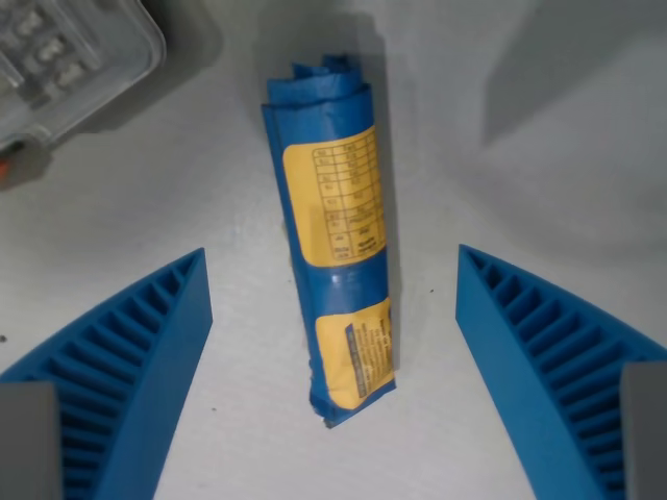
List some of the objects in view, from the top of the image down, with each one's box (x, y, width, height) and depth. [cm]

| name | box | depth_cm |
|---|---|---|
| clear plastic container | [0, 0, 166, 150] | 21.6 |
| blue folded wrapper | [263, 55, 132, 371] | 21.3 |

